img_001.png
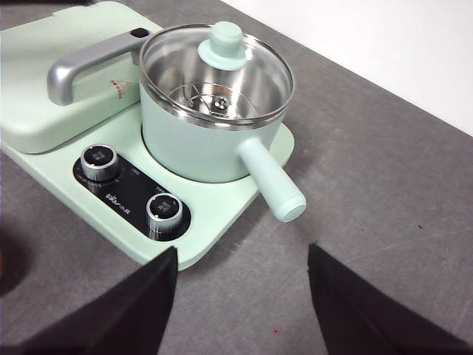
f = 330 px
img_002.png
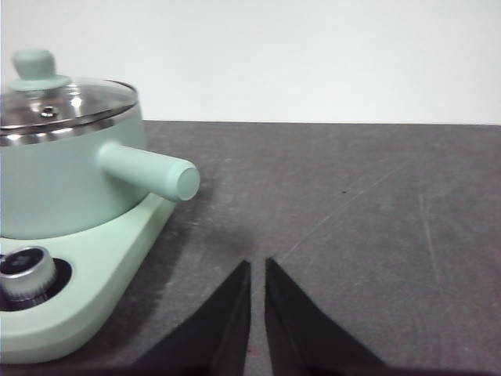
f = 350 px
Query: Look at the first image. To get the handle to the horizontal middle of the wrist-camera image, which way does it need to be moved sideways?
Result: right
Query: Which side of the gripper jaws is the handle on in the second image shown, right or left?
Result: left
